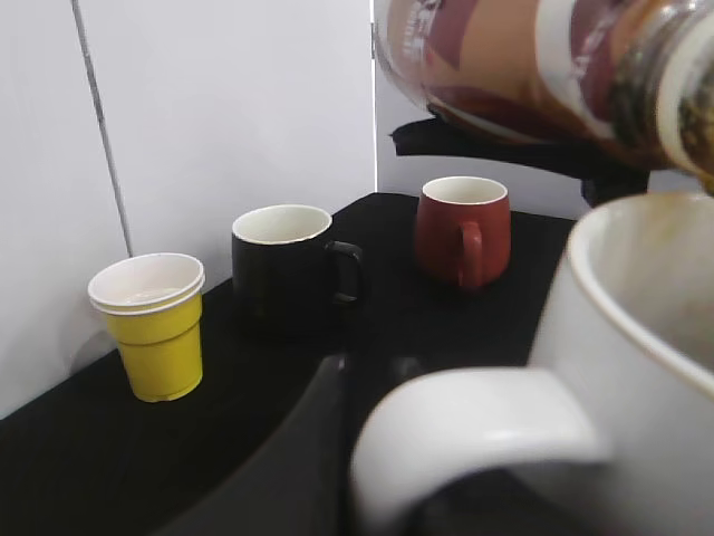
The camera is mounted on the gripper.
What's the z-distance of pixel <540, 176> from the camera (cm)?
I'd say 66.3 cm.
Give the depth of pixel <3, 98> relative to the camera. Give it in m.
0.336 m.
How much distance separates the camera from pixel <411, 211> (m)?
0.693 m or so.
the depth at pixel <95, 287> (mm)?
Approximately 357 mm.
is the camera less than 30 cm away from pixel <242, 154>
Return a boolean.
False
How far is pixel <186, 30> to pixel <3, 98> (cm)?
Around 16.0 cm.
